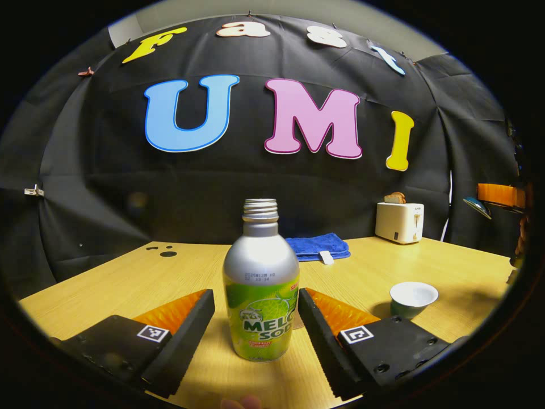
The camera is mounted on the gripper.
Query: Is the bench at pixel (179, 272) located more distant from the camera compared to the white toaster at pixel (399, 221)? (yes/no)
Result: No
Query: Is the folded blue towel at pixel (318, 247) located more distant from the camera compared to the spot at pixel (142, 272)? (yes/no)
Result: Yes
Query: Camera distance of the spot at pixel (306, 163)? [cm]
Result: 55.1 centimeters
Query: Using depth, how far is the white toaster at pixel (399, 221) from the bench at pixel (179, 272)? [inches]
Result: 27.4 inches
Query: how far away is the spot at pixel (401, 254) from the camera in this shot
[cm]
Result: 41.2 centimeters
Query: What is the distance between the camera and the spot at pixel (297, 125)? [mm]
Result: 520 millimeters
